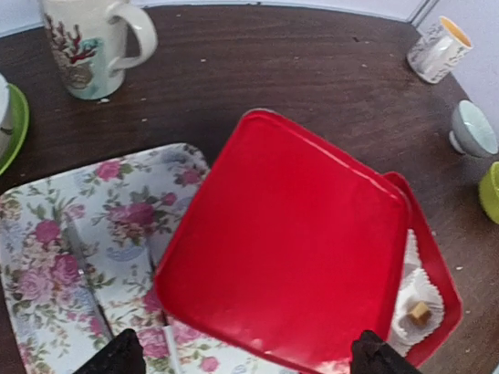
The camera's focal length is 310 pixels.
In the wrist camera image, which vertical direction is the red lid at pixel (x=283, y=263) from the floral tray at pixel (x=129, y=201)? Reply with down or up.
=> Down.
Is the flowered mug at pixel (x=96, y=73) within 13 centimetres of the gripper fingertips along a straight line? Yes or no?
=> No.
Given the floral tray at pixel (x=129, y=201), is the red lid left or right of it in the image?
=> Right.
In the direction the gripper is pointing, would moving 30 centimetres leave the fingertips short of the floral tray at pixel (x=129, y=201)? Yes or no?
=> No.
